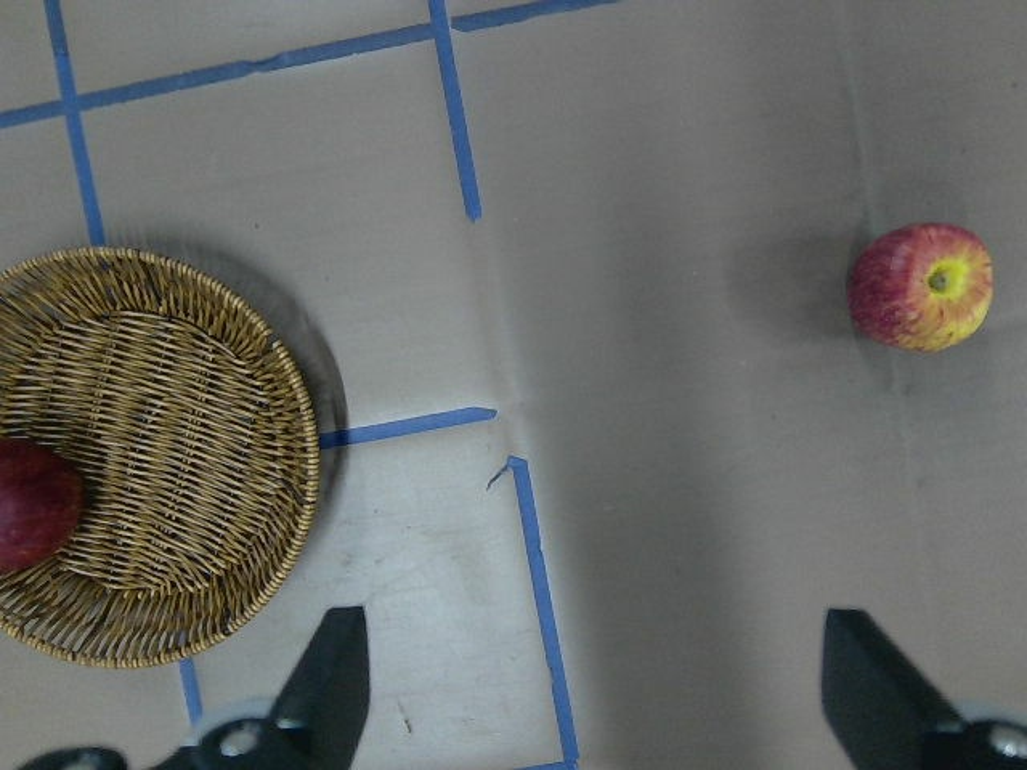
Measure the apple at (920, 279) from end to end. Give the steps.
Physical size ≈ 6.8 cm
Edge pixels: (920, 225), (920, 350)
Size in pixels = 350 − 225 = 125 px
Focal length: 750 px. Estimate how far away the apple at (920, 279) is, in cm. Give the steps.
Distance = focal length × physical size / size in pixels = 750 × 6.8 / 125 = 40.8 cm
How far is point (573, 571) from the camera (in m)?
0.478
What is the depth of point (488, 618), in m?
0.482
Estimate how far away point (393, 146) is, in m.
0.457
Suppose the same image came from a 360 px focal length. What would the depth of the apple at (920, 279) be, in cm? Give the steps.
Distance = focal length × physical size / size in pixels = 360 × 6.8 / 125 = 19.6 cm
